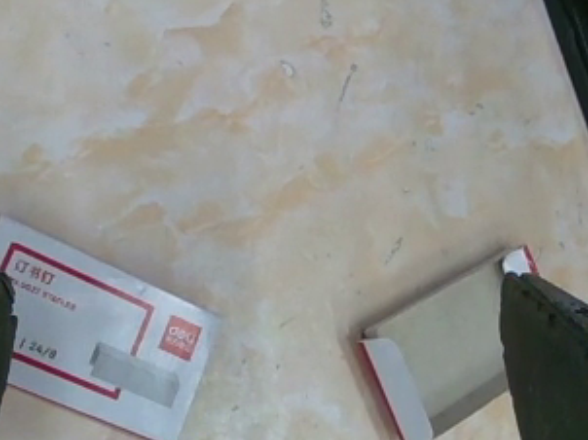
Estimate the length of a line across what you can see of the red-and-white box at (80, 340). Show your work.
Real size ≈ 3.7 cm
Edge pixels: (53, 400), (114, 269)
Size in pixels = √((114 − 53)² + (400 − 269)²) = 145 px
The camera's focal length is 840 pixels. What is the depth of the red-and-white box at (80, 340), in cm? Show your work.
Depth = focal length × real size / size in pixels = 840 × 3.7 / 145 = 21.4 cm
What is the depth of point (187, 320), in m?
0.234
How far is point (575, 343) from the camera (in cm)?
11.4
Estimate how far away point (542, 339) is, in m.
0.127
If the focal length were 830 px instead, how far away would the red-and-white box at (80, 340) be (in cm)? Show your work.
Depth = focal length × real size / size in pixels = 830 × 3.7 / 145 = 21.2 cm
